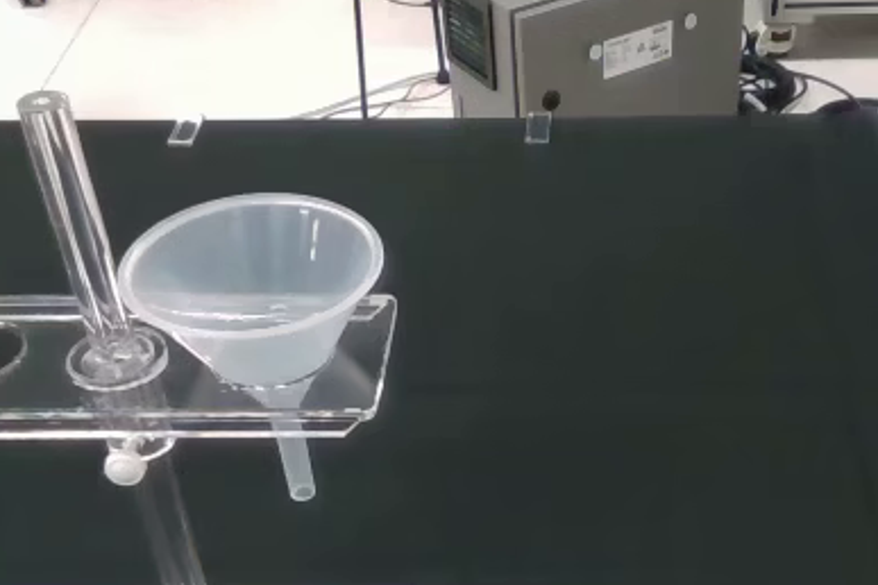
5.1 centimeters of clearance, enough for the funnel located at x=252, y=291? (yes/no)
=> no
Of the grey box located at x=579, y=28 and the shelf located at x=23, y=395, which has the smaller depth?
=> Going with the shelf.
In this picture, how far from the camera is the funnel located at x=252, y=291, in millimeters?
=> Roughly 517 millimeters from the viewpoint.
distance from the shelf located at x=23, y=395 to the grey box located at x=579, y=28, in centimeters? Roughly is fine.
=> The distance is about 138 centimeters.
